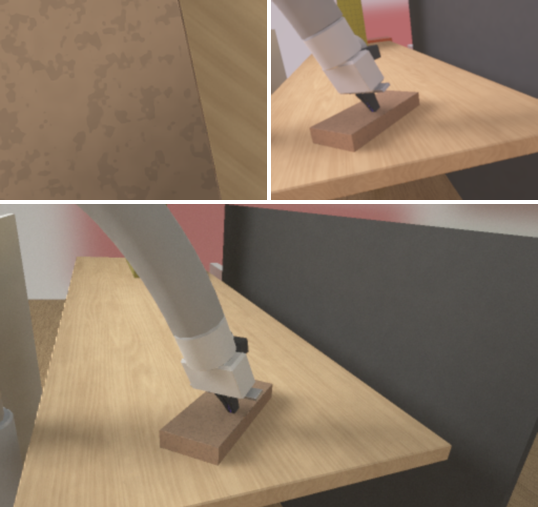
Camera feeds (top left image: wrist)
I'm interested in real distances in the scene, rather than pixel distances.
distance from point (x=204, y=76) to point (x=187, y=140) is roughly 4 centimetres
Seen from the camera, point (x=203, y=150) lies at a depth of 9 centimetres.
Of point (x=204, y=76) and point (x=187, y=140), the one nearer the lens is point (x=187, y=140).
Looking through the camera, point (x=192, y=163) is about 9 centimetres away.
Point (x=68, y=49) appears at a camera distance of 9 centimetres.
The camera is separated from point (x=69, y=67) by 9 centimetres.
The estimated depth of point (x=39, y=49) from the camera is 8 centimetres.
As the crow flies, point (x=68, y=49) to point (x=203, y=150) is 3 centimetres.
